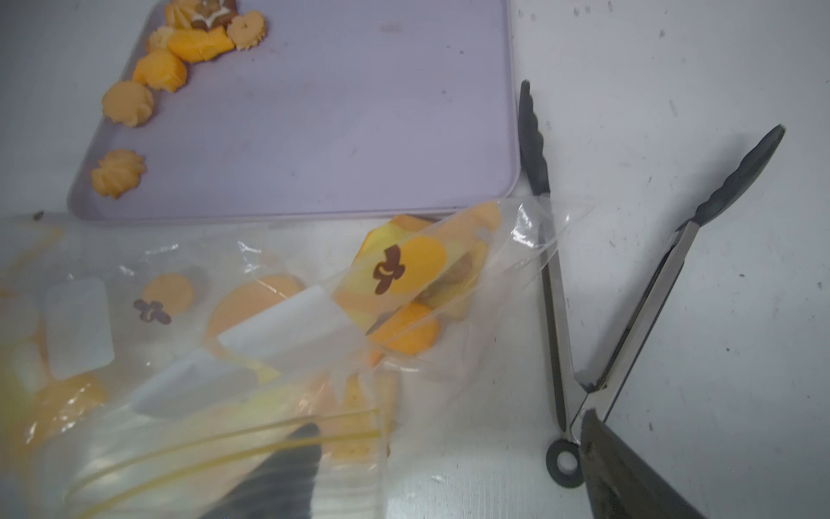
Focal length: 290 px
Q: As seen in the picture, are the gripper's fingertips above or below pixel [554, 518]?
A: above
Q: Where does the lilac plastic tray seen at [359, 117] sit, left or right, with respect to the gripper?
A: left
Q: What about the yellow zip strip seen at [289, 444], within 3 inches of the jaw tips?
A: yes
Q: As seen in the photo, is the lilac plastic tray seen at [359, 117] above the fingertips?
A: yes
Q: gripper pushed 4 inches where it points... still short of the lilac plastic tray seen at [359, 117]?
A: yes
